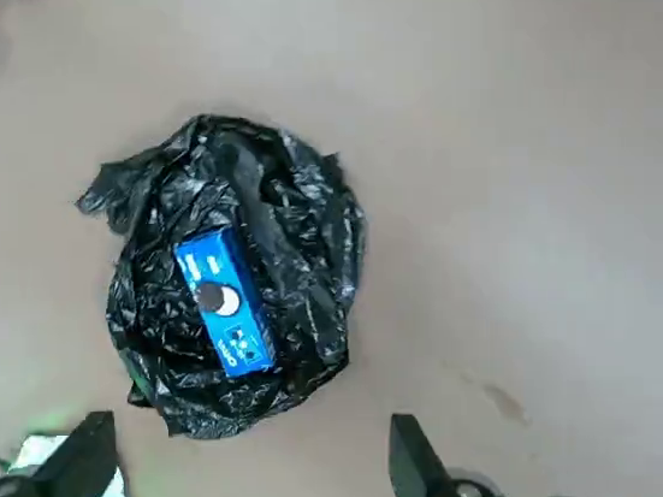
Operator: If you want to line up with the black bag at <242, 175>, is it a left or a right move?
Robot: Left, as far as I can tell.
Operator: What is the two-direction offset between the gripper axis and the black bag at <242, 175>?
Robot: The gripper should go 3.7 cm left and 10.5 cm up.
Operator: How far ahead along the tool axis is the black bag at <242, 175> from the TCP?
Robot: 34.7 cm along the approach axis.
